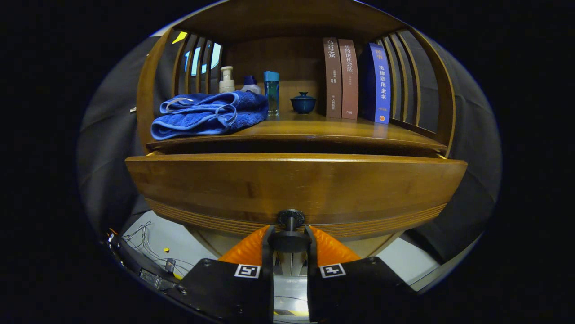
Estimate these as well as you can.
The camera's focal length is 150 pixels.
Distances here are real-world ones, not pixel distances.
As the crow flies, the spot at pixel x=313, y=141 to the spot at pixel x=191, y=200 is 15.8 cm.
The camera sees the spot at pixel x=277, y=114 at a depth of 37.0 cm.
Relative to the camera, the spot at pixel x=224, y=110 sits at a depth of 15.2 cm.
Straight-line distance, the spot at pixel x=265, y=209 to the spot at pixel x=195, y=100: 25.2 cm.
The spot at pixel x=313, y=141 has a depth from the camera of 15.0 cm.
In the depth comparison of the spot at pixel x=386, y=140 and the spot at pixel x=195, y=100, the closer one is the spot at pixel x=386, y=140.
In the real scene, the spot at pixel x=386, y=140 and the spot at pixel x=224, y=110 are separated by 19.7 cm, point to point.
